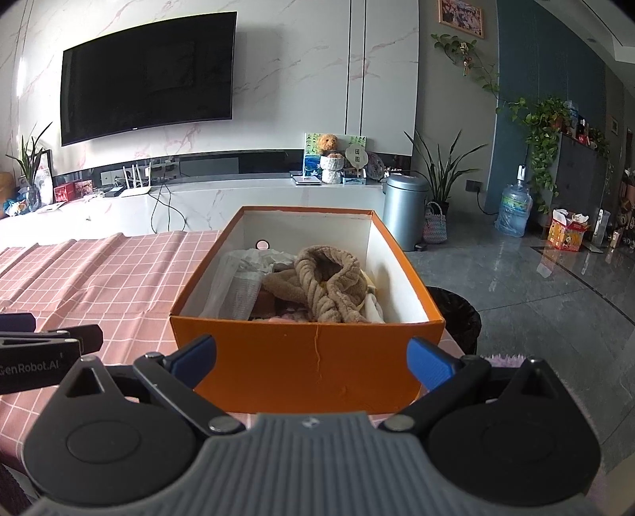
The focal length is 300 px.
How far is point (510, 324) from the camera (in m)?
1.032
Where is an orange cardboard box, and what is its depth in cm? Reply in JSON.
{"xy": [310, 365], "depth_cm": 22.3}
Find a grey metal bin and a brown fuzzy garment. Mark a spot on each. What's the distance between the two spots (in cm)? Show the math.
Grey metal bin: at (405, 210), depth: about 153.9 cm
Brown fuzzy garment: at (330, 286), depth: about 32.3 cm
Offset across the image: about 57.4 cm
Depth offset = 153.9 - 32.3 = 121.6 cm
Straight-line distance = sqrt(offset across the image^2 + depth offset^2) = sqrt(57.4^2 + 121.6^2) = 134.5 cm
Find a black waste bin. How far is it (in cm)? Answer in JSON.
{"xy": [457, 314], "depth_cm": 76.7}
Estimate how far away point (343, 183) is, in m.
1.725
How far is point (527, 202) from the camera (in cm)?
185.2
